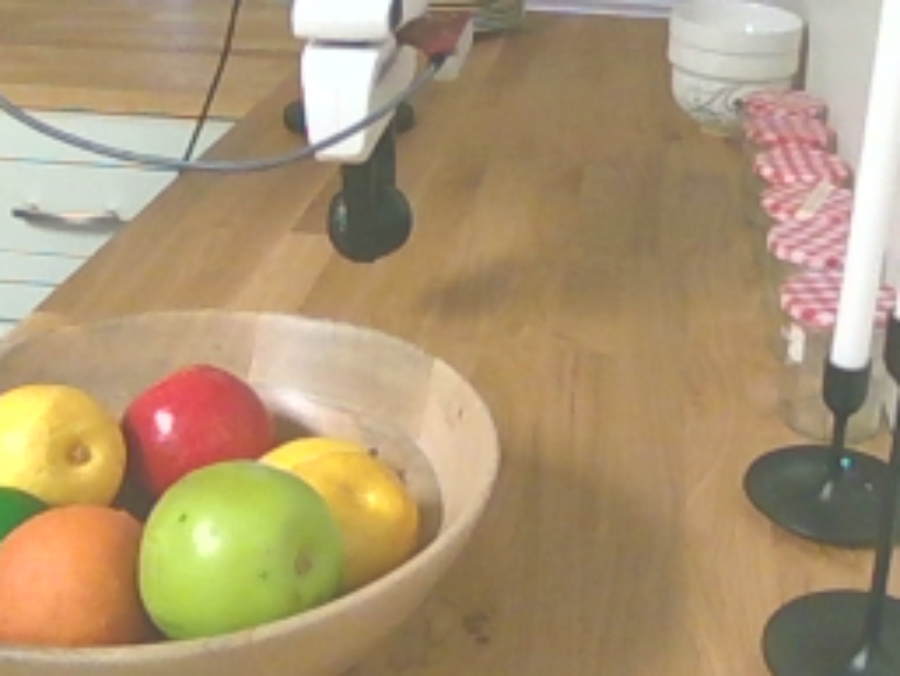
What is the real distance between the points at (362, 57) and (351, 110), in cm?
3.4
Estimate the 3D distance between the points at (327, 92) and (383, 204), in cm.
17.5
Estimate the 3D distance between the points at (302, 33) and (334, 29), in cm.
2.1
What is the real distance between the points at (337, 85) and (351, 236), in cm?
14.6
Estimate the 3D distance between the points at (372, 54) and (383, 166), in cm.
16.1
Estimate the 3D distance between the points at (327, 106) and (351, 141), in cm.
2.7
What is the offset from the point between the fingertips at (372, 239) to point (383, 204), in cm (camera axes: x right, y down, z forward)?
0.6, -2.6, 1.6
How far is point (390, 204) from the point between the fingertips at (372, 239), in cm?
3.2
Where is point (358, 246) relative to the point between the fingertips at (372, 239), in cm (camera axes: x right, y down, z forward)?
-0.6, 0.3, -3.4
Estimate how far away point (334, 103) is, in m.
0.882
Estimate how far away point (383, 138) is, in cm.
101.9
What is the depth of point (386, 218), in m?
1.041
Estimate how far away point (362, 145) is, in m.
0.891
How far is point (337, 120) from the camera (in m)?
0.884
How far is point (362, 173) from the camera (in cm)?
95.6
